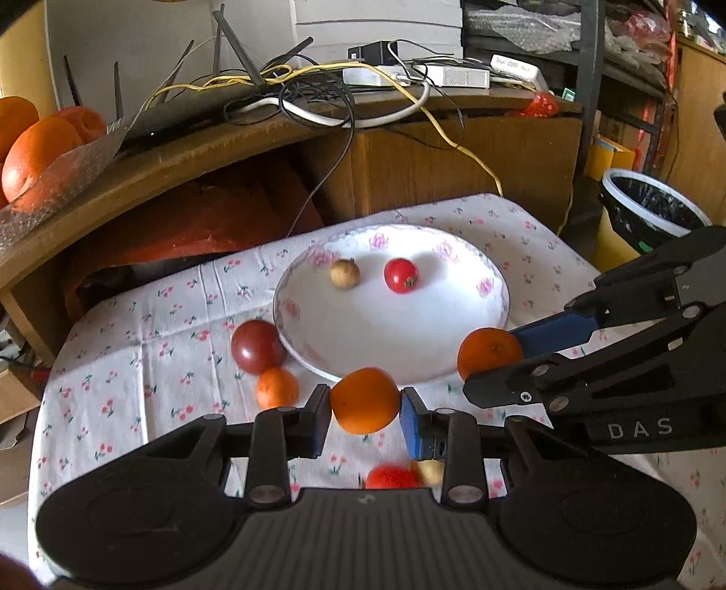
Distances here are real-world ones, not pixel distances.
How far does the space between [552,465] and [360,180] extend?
0.352 meters

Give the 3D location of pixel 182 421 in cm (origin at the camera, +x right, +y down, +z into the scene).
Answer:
(-13.3, 7.8, 21.1)

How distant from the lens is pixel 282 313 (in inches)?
9.79

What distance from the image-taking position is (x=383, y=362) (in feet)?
0.781

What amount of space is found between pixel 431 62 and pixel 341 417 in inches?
22.07

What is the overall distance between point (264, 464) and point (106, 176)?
1.039ft

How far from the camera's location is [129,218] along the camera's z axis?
322 mm

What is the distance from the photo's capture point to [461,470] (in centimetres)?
6.8

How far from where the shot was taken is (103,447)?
186mm

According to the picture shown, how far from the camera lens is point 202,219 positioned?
13.13 inches

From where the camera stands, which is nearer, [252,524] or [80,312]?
[252,524]

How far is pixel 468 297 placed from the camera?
0.899 ft

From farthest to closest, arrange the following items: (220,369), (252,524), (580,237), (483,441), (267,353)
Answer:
(580,237)
(220,369)
(267,353)
(483,441)
(252,524)

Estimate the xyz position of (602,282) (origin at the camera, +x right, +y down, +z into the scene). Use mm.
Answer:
(126, -17, 146)

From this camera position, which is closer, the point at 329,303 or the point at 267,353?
the point at 267,353

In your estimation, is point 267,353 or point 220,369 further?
point 220,369

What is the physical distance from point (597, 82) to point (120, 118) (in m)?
0.813

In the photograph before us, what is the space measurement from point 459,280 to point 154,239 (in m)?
0.317

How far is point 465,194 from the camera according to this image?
16.36 inches

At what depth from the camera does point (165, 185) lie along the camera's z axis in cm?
23.0

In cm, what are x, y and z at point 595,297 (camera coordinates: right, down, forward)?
(10.9, -0.8, 13.3)

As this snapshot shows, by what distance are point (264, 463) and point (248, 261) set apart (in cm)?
28.6

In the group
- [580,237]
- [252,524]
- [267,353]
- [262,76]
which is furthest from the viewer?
[580,237]
